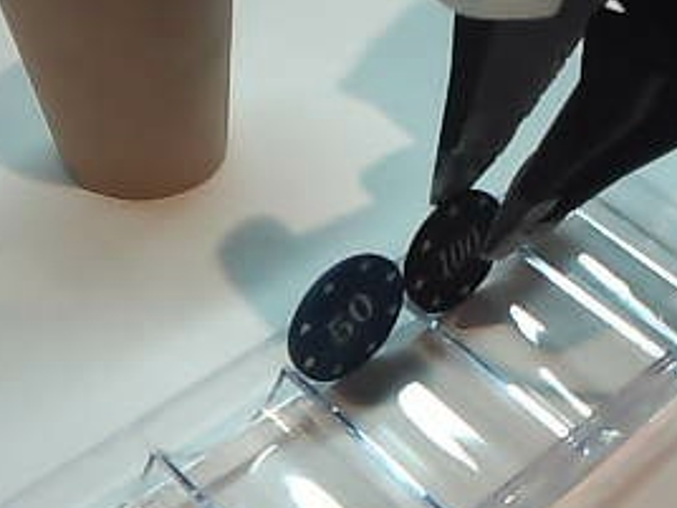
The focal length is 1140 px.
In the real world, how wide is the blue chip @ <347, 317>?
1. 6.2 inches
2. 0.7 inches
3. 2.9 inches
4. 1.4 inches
4
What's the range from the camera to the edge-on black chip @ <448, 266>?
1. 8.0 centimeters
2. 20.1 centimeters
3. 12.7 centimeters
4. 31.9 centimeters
4
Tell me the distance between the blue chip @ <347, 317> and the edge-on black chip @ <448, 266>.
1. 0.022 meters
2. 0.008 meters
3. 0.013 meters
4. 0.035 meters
4
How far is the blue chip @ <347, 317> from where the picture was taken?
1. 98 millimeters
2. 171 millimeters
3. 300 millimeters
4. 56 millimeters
3
